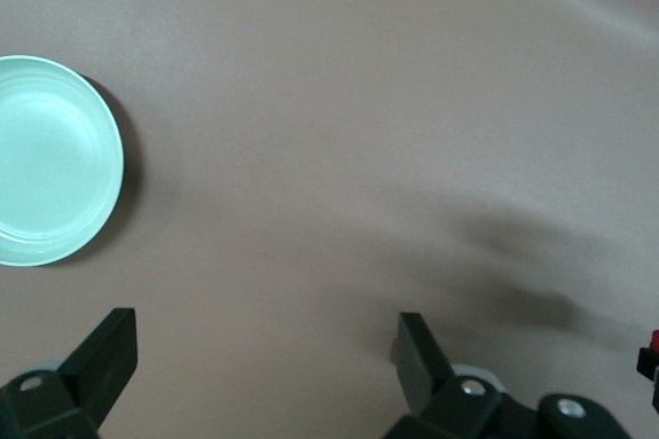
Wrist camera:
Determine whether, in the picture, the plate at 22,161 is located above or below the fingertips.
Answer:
above
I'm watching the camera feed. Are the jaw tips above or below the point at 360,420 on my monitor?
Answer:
above
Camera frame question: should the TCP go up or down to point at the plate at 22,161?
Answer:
up
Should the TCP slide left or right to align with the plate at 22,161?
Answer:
left
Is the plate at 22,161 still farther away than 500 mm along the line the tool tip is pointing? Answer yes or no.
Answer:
no
